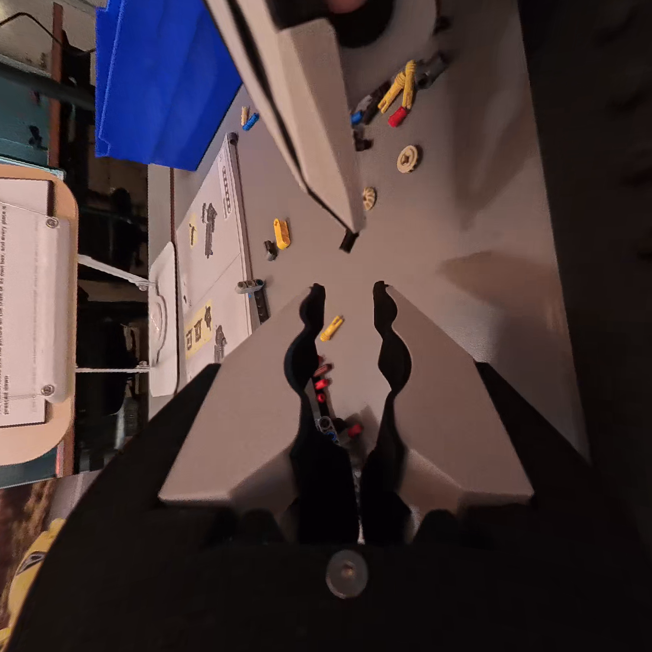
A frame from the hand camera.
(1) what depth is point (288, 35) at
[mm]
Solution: 91 mm
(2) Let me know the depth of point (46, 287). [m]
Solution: 0.415 m
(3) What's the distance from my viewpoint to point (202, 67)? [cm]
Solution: 32.8 cm
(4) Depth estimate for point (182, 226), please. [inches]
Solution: 19.0 in
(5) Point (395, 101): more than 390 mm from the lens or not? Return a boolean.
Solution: False
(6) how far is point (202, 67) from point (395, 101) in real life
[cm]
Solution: 23.3 cm
